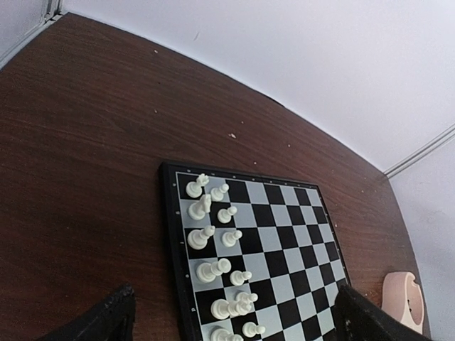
camera range to the white plastic chessmen seen at (x=207, y=271) (centimeters)	21
fingertips to the small black-and-pale-grey checked chessboard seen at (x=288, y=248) along approach axis (centimeters)	17
required lateral move for the small black-and-pale-grey checked chessboard	right
lateral correction for the white plastic chessmen seen at (x=207, y=271)	left
